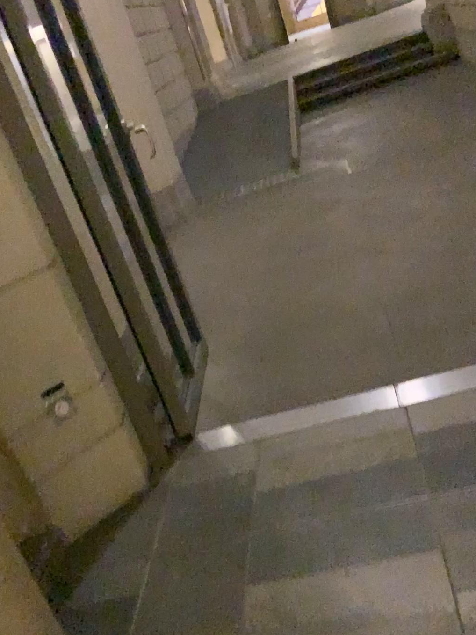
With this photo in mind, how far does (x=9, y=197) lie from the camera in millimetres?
2152

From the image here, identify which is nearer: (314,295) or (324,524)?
(324,524)

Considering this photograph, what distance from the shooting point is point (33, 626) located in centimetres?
173

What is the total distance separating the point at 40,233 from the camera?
2.25 meters

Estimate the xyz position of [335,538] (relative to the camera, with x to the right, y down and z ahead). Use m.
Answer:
(0.26, 0.58, 1.95)

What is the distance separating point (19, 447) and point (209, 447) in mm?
686

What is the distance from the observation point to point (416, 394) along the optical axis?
2.50 meters

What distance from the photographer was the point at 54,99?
239 cm

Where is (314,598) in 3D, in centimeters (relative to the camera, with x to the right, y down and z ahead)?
(19, 68, 177)

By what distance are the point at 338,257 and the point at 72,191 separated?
6.67 ft

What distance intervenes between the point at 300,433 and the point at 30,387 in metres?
0.91

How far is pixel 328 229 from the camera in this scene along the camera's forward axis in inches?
186

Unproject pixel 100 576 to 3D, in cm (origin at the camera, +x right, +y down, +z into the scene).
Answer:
(-39, 74, 209)

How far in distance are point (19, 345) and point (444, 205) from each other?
9.64 ft

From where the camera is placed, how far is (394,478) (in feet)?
6.92

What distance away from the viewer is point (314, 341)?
318cm

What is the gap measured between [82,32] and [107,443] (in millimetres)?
1662

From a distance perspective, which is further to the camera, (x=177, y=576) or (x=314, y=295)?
(x=314, y=295)

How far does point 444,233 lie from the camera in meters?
3.92

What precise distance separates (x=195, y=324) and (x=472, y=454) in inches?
71.8
